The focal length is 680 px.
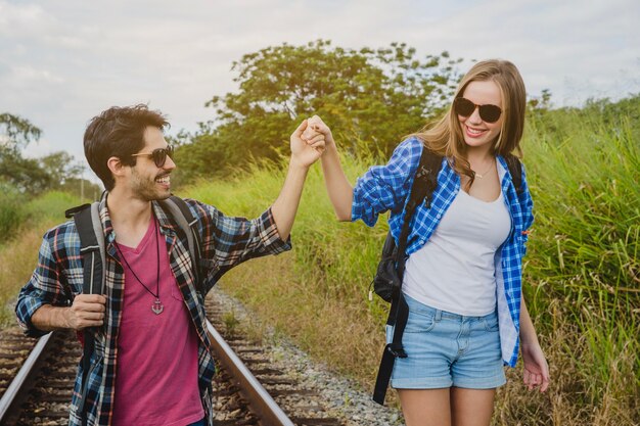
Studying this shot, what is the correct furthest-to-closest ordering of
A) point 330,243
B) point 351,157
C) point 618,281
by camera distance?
point 351,157
point 330,243
point 618,281

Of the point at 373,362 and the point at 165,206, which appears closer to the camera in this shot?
the point at 165,206

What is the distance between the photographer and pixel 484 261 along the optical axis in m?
2.39

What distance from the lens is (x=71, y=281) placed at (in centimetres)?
231

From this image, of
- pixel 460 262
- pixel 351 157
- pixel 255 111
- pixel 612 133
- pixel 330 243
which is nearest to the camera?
pixel 460 262

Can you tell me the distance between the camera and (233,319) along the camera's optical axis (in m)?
7.47

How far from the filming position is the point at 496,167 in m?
2.57

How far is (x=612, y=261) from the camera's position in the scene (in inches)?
176

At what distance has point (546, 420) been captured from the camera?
4.30 m

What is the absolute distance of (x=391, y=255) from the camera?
2459 mm

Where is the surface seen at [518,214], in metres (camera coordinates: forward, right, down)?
(2.52, 0.74, 0.00)

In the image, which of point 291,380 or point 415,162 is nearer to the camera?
point 415,162

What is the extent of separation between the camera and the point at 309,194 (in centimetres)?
987

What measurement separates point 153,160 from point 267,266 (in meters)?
7.36

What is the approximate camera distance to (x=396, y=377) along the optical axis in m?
2.38

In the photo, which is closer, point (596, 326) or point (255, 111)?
point (596, 326)

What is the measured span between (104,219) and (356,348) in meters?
3.85

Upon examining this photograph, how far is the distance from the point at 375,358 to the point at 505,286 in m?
3.21

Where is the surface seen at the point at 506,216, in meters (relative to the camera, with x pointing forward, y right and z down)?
(2.46, 0.67, 0.01)

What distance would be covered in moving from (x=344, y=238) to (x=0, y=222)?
19093mm

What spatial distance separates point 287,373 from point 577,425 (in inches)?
101

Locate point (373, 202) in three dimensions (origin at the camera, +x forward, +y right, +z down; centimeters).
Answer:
(246, 19, -4)

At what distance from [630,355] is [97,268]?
10.3 ft
